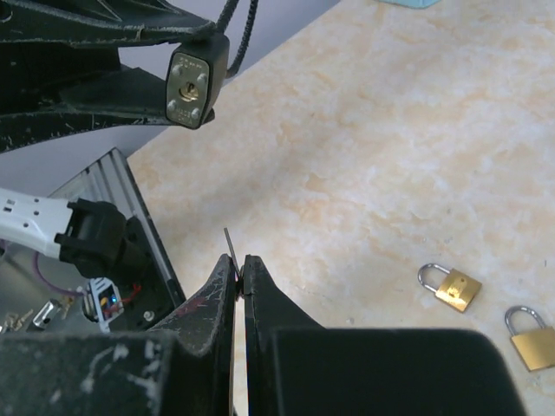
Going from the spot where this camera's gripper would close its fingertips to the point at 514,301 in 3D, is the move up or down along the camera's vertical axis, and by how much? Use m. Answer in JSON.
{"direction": "down", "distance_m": 0.072}

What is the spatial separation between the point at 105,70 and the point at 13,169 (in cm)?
61.5

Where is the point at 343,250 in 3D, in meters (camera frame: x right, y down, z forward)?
(0.082, 0.053, 0.476)

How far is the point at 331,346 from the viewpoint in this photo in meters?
0.033

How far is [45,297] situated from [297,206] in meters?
0.447

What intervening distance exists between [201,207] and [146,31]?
1.507 feet

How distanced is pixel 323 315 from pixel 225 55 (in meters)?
0.348

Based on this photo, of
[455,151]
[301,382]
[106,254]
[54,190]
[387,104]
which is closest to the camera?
[301,382]

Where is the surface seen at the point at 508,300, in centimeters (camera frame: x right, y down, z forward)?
(23.2, 9.3, 38.9)

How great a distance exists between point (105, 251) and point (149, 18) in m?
0.367

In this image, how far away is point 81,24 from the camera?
14.1cm

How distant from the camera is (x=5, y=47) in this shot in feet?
0.523

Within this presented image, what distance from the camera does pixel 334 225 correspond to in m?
0.497

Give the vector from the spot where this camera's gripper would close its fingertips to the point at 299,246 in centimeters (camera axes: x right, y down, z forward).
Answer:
(4.2, 3.0, 35.2)

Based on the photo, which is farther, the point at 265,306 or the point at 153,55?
the point at 153,55

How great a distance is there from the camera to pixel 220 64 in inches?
6.13

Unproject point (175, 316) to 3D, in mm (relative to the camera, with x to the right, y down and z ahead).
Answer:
(-23, 25, 84)

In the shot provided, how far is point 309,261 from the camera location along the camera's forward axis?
0.483 meters

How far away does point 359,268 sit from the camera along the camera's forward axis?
0.457 m

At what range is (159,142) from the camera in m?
0.716

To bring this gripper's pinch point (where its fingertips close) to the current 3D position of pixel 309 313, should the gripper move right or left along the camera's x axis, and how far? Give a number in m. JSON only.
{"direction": "right", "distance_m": 0.050}

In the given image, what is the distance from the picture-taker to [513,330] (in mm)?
372

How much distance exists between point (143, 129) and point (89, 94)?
2.019ft

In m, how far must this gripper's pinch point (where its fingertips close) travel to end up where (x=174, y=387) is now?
0.113

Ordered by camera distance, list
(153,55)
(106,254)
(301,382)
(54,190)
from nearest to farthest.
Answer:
(301,382)
(106,254)
(153,55)
(54,190)

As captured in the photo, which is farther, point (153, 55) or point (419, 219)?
point (153, 55)
